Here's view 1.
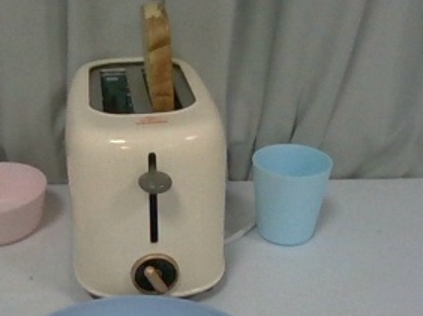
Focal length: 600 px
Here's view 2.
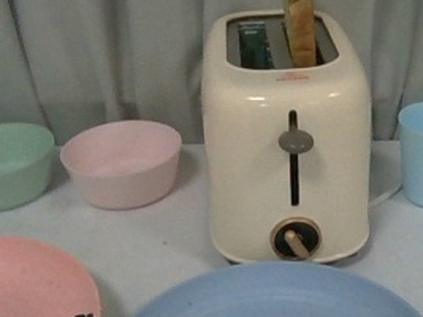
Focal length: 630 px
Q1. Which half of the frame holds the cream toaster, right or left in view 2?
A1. right

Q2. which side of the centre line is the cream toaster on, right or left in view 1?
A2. left

